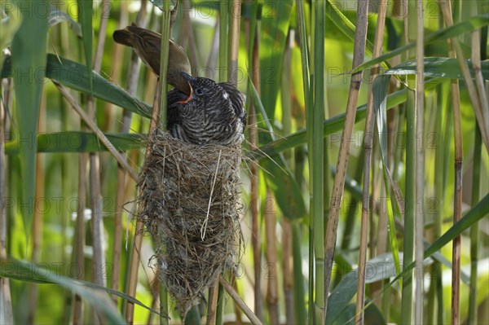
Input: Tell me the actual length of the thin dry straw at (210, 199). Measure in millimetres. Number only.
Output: 95
